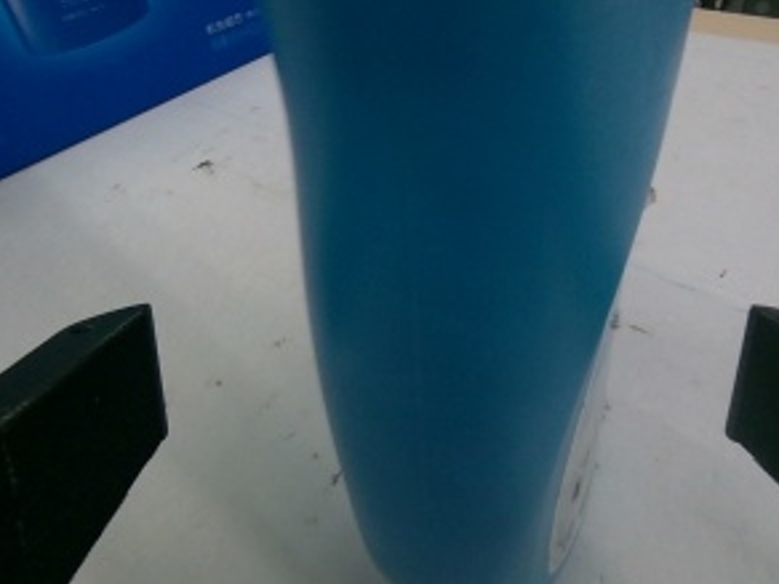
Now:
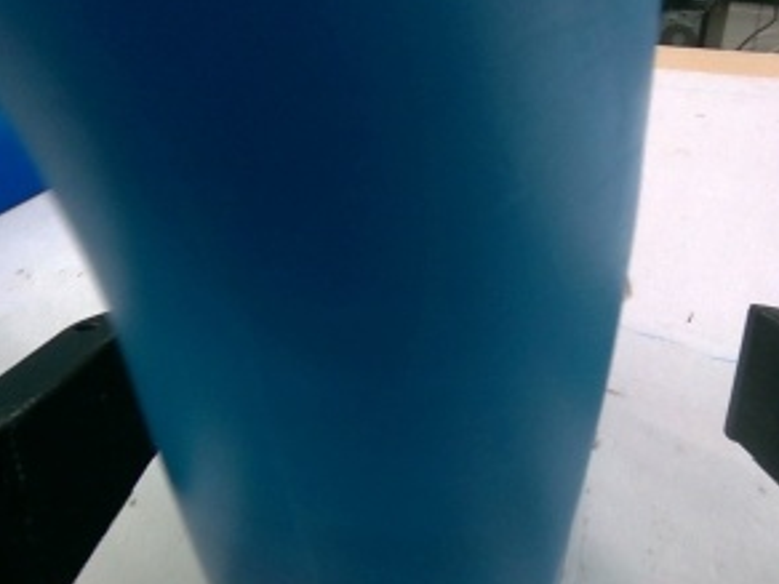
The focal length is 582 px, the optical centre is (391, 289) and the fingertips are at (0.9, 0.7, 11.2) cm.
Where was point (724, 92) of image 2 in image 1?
out of view
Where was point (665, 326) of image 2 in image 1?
[698, 279]
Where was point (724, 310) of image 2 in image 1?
[756, 271]
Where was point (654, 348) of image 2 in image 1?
[686, 297]
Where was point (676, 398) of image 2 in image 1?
[700, 343]
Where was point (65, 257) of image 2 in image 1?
[154, 176]
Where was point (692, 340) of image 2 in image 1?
[722, 293]
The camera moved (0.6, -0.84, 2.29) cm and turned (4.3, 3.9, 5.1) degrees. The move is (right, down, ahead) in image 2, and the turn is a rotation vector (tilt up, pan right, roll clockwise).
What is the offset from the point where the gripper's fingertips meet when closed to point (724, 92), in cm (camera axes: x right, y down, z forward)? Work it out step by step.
Same point in image 1: out of view, so can't triangulate
Estimated depth ≈ 28.5 cm
Right of the camera ≈ 16.5 cm
Down from the camera ≈ -9.8 cm
From the fingertips = (right, down, depth) - fingertips = (16.5, -9.8, 28.5) - (0.9, 0.7, 11.2) = (15.6, -10.5, 17.3) cm
Is that point where the fingertips would close? no
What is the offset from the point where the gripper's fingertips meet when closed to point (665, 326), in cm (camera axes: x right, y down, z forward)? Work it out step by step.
Same point in image 1: (698, 279)
Lens distortion: small
Without the rotation = (698, 279) rotated by (-4.3, -3.9, -5.1) degrees = (649, 298)
Parallax in y = 298 - 326 = -28 px
Pixels from centre = 298 - 289 = 9 px
Depth = (focal length × move down - pixels from centre × move ahead) / parallax = (582 × (-0.84) - 9 × 2.29) / (-28) = (-488.88 - 20.61) / (-28) = -509.49 / (-28) = 18.2 cm
Right of the camera = (x - centre x) × depth / focal length = (665 - 391) × 18.2 / 582 = 8.6 cm
Down from the camera = (y - centre y) × depth / focal length = (326 - 289) × 18.2 / 582 = 1.2 cm
From the fingertips = (right, down, depth) - fingertips = (8.6, 1.2, 18.2) - (0.9, 0.7, 11.2) = (7.7, 0.5, 7.0) cm
Is that point where the fingertips would close? no
